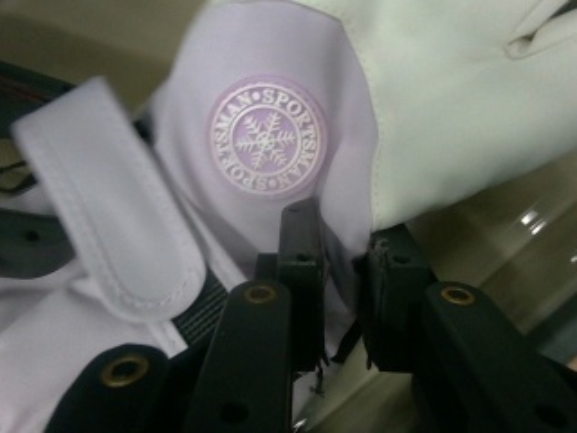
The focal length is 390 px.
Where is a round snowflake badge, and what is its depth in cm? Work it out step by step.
Position in the image: (267, 128)
Endpoints: (267, 78), (267, 195)
Apparent size = 195 - 78 = 117 px
Actual size ≈ 2.4 cm
Distance = focal length * actual size / apparent size = 390 * 2.4 / 117 = 8.0 cm
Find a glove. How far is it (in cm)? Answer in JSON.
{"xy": [375, 105], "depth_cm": 7.7}
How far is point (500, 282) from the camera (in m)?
0.14
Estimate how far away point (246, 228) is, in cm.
8.6
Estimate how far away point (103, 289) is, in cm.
7.9
